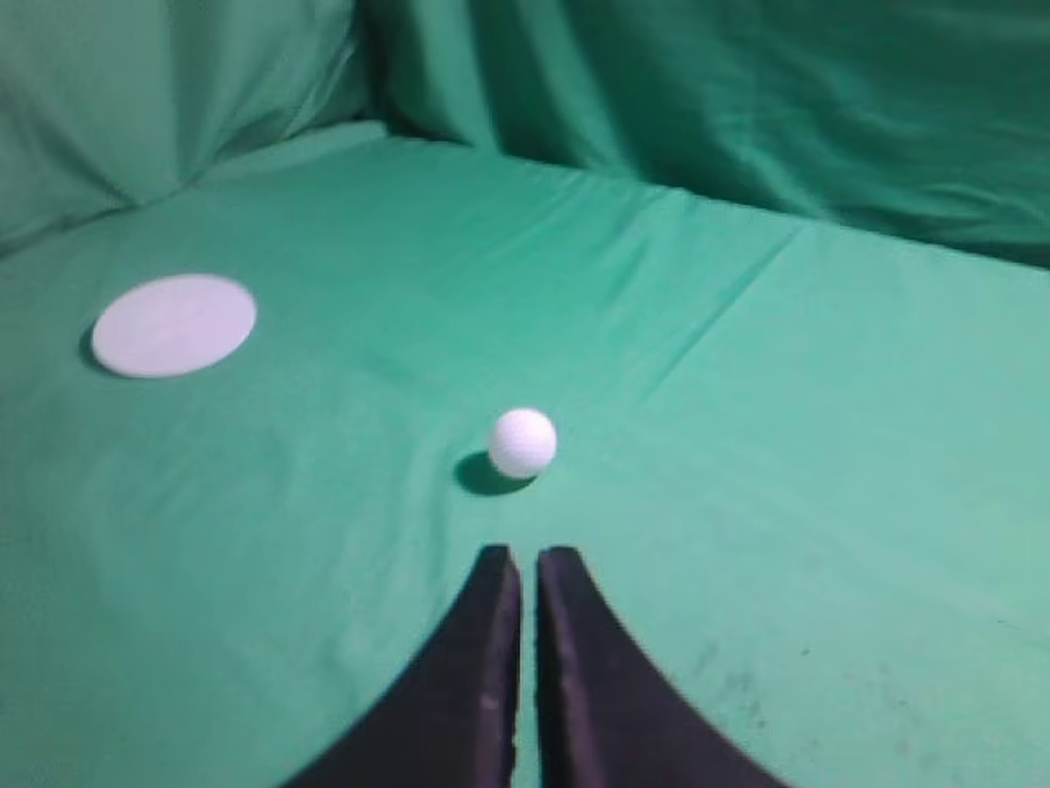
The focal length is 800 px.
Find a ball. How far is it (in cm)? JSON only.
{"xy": [522, 442], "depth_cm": 44.2}
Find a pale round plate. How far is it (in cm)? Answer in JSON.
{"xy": [181, 324], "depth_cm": 63.0}
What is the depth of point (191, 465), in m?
0.51
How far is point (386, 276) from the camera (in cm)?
67.3
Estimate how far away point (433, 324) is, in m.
0.61
